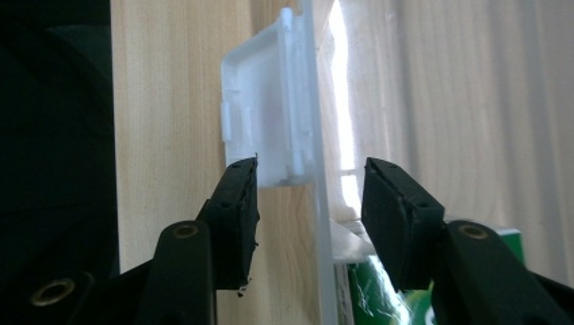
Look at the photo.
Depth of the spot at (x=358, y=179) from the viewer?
Approximately 0.202 meters

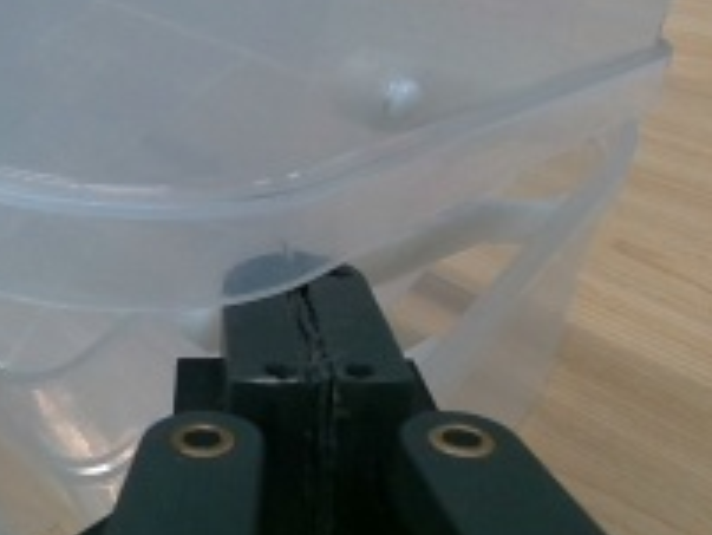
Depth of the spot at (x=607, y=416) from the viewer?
Approximately 0.264 meters

